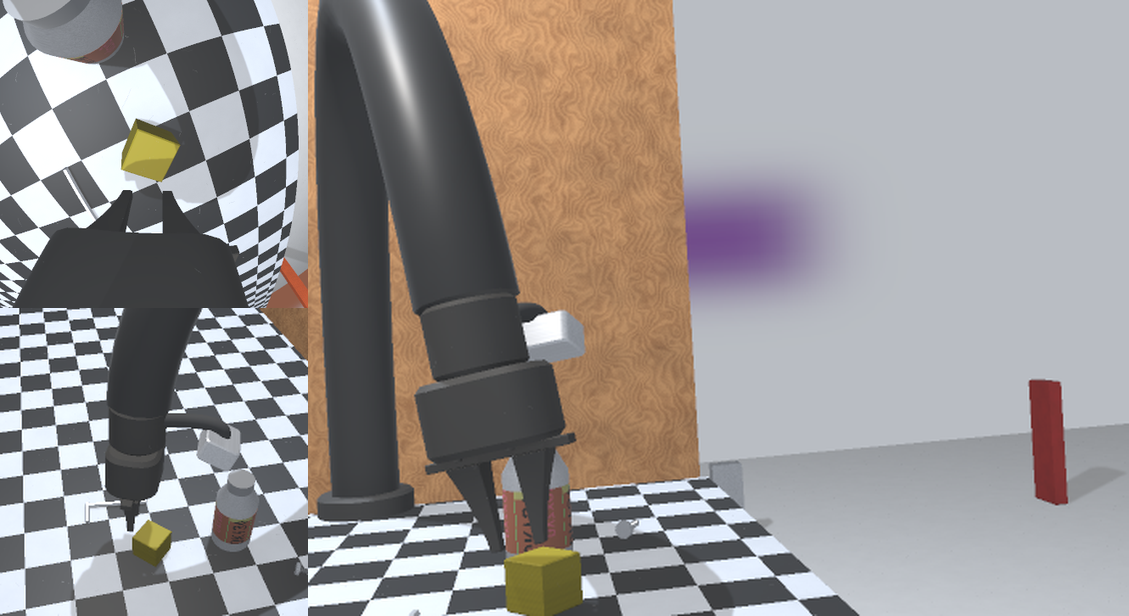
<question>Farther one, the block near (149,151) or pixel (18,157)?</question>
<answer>pixel (18,157)</answer>
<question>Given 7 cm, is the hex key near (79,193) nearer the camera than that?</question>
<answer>no</answer>
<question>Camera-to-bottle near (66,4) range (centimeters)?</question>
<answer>3.6 cm</answer>
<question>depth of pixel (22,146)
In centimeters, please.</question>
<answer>14.8 cm</answer>
